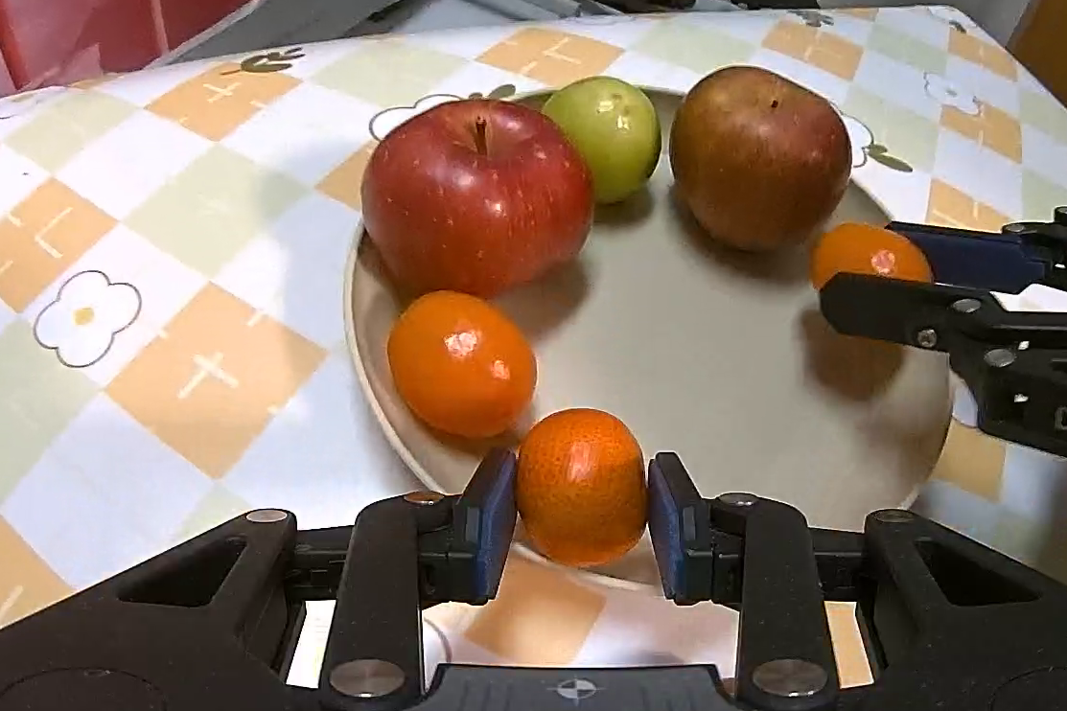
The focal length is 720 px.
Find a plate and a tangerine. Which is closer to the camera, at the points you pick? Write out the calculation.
Plate: at (900, 466), depth ≈ 19.4 cm
Tangerine: at (581, 485), depth ≈ 14.4 cm
Compare the depths: 14.4 < 19.4
Answer: tangerine
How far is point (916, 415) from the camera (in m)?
0.21
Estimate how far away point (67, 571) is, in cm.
15.5
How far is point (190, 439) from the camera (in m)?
0.19
